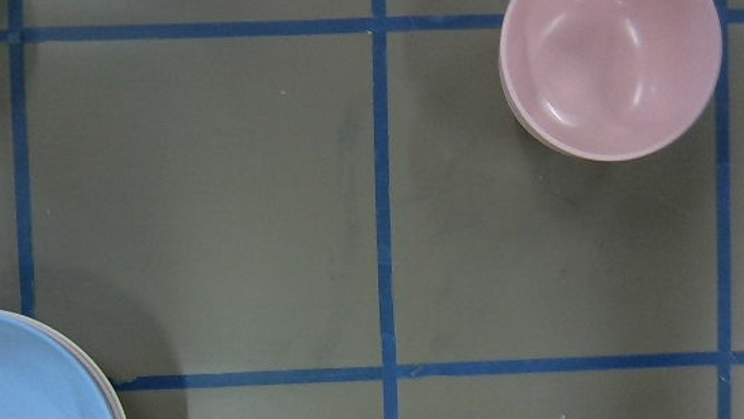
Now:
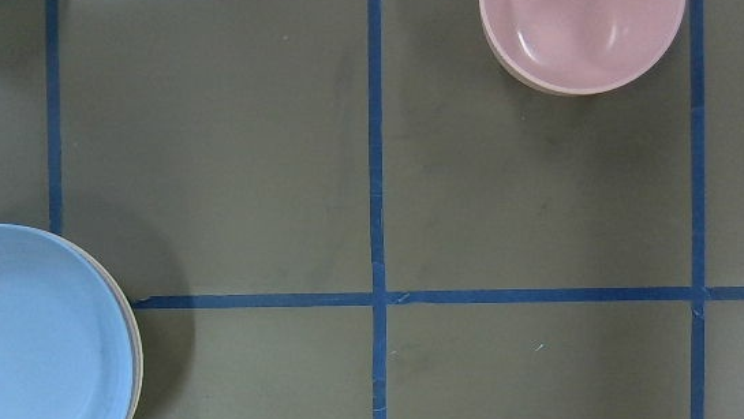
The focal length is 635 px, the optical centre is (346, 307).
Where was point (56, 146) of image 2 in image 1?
[26, 214]
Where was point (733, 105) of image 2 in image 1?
out of view
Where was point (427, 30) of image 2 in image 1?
[436, 83]
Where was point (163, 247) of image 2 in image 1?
[150, 324]
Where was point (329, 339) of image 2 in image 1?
out of view
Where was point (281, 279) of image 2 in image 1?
[283, 355]
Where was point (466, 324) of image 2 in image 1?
[483, 399]
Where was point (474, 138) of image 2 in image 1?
[488, 199]
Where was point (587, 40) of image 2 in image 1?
[607, 93]
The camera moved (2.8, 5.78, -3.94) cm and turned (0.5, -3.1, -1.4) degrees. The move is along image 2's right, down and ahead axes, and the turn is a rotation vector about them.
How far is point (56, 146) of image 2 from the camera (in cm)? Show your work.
Match in image 1: (26, 214)
Lens distortion: small
With the camera's turn undone = (26, 214) rotated by (-0.5, 3.1, 1.4) degrees = (71, 215)
Shift in y = 215 - 146 = 69 px
Pixels from centre = 215 - 307 = -92 px
Depth = (focal length * move down - pixels from centre * move ahead) / shift = (635 * 5.78 - (-92) * (-3.94)) / 69 = (3670.3 - 362.48) / 69 = 3307.82 / 69 = 47.9 cm
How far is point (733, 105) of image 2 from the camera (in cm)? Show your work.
Match in image 1: out of view, so can't triangulate
Depth by eye ≈ 46.7 cm
